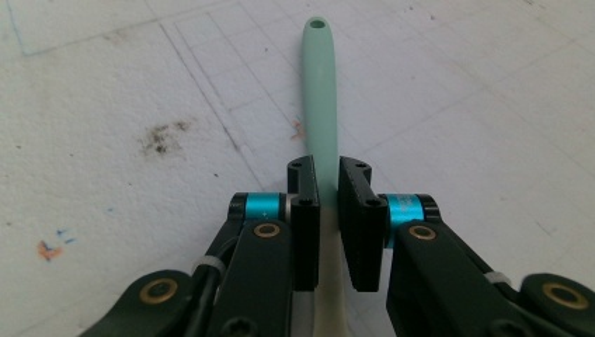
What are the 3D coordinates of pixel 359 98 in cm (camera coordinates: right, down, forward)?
(3.0, -3.3, 14.5)

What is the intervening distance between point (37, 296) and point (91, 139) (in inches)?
2.36

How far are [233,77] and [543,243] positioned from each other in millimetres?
147

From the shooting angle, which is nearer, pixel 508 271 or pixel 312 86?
pixel 508 271

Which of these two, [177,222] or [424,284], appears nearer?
[424,284]

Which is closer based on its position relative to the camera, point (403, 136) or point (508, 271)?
point (508, 271)

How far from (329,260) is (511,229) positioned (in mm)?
77

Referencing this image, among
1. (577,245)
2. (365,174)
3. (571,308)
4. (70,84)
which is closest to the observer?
(571,308)

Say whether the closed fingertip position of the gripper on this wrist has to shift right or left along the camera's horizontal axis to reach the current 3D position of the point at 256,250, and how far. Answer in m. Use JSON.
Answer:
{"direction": "left", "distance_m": 0.018}

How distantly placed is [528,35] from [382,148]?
0.434 feet

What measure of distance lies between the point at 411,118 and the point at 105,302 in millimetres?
138

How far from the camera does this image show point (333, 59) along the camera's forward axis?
148 mm

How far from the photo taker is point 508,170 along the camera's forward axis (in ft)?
0.425

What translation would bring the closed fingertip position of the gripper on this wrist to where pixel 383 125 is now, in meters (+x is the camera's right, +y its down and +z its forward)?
(0.029, -0.027, 0.024)

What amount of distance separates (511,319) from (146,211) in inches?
4.30

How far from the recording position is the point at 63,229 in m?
0.105

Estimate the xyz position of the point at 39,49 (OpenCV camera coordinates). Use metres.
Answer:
(-0.126, -0.058, 0.148)

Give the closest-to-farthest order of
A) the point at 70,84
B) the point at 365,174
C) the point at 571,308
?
the point at 571,308
the point at 365,174
the point at 70,84

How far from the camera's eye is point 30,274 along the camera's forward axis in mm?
97

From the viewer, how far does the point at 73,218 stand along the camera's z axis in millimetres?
108

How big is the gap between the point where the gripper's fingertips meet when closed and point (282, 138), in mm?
31

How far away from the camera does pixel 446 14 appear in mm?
186

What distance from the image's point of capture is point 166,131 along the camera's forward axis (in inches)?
5.07

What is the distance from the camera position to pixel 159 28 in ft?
0.528

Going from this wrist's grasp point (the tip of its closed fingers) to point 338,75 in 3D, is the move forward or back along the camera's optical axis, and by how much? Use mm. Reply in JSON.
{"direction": "forward", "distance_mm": 38}

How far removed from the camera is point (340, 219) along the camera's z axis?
9.6 cm

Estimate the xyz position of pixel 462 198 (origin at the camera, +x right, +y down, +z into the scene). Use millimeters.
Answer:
(66, 12, 121)
